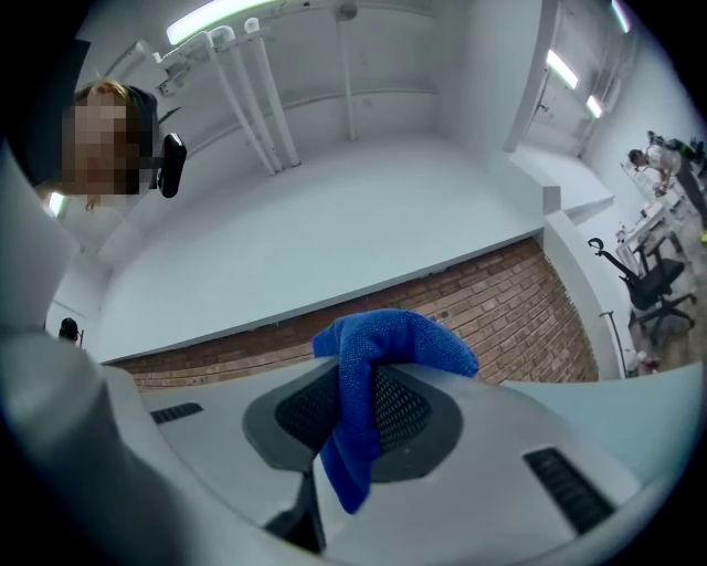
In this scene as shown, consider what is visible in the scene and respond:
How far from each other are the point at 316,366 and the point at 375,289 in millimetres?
722

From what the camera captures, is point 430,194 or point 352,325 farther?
point 430,194

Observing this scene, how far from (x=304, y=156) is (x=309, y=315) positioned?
156.9 cm

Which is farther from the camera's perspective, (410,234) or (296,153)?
(296,153)

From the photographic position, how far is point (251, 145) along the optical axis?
124.7 centimetres

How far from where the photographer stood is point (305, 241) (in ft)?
2.966

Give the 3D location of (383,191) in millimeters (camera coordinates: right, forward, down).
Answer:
(181, 1045, -573)

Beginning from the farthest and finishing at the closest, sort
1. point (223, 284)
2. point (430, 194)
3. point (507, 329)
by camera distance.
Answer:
1. point (430, 194)
2. point (223, 284)
3. point (507, 329)

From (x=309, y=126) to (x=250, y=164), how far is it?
73.8 centimetres

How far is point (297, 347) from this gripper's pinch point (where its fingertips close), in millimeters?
792

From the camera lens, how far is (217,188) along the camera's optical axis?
1.414 meters

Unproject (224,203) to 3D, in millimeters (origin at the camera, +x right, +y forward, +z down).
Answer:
(-1217, 1231, -674)

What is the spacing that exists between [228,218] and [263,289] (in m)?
0.847

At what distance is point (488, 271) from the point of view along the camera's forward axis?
86.3cm

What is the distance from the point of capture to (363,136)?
154.7 centimetres

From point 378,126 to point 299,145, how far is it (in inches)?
34.88

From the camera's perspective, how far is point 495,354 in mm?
658

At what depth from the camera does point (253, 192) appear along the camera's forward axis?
123.1cm

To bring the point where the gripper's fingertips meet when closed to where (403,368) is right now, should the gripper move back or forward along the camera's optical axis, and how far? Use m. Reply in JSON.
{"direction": "back", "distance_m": 0.020}

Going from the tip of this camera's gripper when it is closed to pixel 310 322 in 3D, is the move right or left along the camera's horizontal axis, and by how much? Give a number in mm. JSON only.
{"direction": "left", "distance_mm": 231}

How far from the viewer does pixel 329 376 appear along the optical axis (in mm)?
86

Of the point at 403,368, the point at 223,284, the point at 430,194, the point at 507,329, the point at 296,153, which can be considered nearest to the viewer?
the point at 403,368

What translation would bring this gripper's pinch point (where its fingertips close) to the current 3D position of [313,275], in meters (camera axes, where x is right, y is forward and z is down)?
(-0.206, 0.693, -0.059)

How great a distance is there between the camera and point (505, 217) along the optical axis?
0.884m

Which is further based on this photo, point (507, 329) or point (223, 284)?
point (223, 284)

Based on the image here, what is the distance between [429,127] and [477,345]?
2.397 m

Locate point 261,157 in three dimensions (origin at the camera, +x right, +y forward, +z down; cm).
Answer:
(-83.0, 115.0, -103.7)
